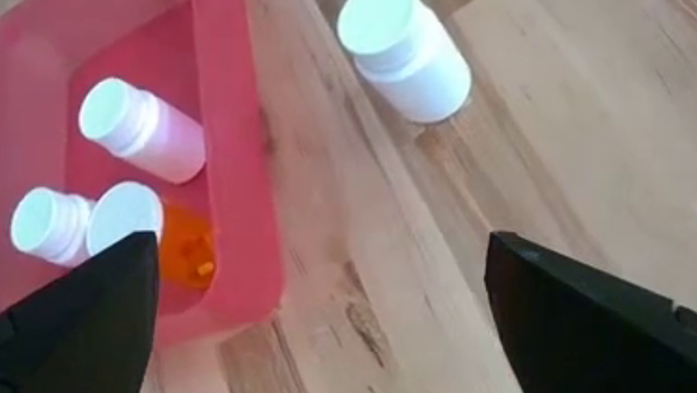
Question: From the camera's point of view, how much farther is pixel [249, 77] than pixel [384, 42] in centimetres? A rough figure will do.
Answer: Approx. 11 cm.

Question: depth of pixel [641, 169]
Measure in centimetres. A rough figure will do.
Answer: Approx. 26 cm.

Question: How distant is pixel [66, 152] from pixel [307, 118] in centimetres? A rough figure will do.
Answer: Approx. 20 cm.

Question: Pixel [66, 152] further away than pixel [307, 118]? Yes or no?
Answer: Yes.

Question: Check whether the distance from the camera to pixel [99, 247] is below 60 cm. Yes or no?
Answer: Yes.

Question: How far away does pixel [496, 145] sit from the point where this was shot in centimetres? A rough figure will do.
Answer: Approx. 29 cm.

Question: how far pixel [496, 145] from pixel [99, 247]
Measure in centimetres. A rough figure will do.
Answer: Approx. 19 cm.

